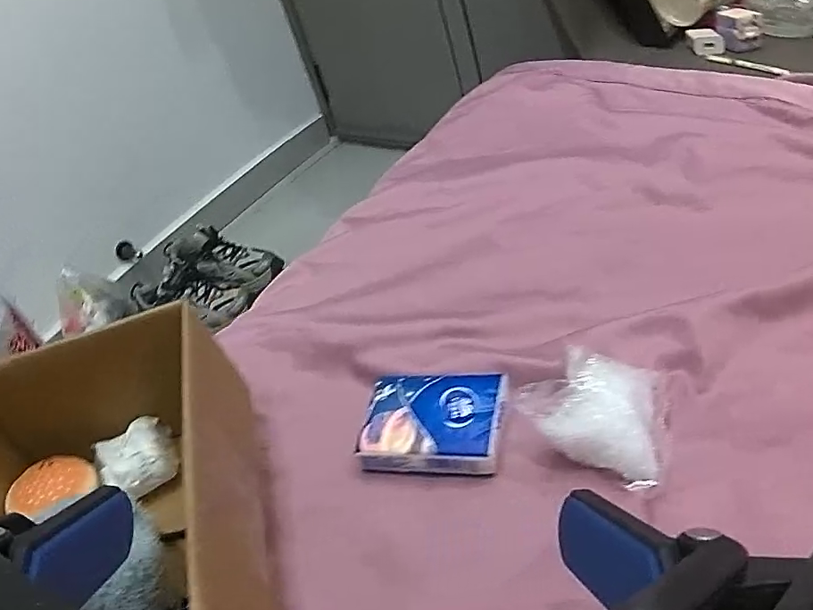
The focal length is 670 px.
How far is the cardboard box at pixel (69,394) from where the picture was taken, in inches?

Close to 14.1 inches.

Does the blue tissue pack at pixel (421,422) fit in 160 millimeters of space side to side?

yes

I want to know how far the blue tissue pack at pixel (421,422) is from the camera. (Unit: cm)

33.7 centimeters or so.

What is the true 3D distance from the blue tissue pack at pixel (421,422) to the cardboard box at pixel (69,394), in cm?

About 19.9 centimeters apart.

